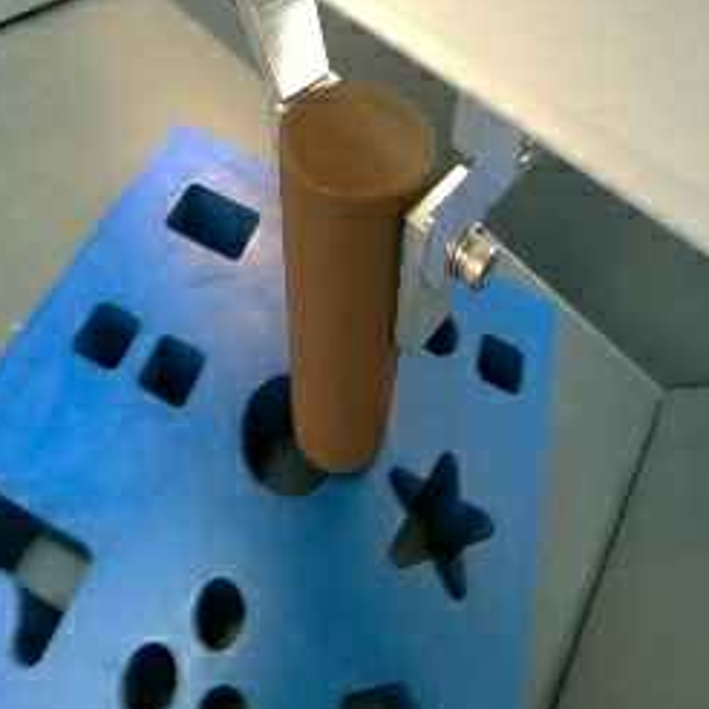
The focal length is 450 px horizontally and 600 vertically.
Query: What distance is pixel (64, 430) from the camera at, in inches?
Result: 6.9 inches, roughly.
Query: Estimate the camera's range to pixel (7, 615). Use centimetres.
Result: Estimated at 14.6 centimetres.
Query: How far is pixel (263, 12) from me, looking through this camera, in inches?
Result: Around 4.6 inches.
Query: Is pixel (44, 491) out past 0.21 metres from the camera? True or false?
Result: false
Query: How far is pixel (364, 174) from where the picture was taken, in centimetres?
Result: I'd estimate 10.5 centimetres.
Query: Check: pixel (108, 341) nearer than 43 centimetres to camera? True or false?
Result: true
